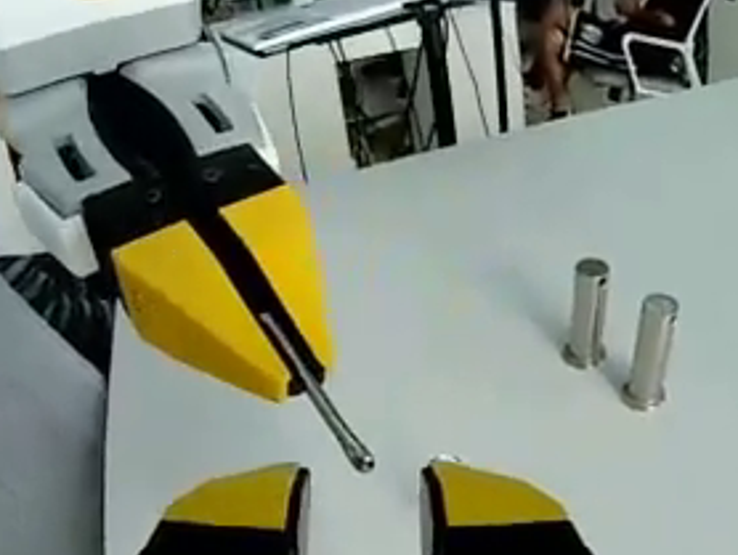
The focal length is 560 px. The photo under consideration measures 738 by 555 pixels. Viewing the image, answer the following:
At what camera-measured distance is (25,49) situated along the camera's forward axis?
139 millimetres

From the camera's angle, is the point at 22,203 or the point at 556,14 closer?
the point at 22,203

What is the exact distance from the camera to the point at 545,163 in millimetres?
590

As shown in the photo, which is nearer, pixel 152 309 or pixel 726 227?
pixel 152 309

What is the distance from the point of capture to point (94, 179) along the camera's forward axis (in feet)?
0.436

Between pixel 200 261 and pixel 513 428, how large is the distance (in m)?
0.223

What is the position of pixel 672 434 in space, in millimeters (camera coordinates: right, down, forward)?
(162, 87, 263)

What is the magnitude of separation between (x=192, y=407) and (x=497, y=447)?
187mm

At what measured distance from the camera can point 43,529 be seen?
25.4 centimetres

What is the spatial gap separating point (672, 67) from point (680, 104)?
1628 millimetres

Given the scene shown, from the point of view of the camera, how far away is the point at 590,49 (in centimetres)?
203.1

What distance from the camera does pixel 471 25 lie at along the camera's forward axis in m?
1.914

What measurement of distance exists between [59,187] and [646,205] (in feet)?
1.597

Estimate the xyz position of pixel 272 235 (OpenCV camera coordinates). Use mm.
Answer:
(-23, -10, 132)

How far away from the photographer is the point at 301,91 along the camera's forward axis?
1.942 m

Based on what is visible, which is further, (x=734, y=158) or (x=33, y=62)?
(x=734, y=158)

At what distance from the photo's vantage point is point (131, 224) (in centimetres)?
12.3

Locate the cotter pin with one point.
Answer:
[319, 396]
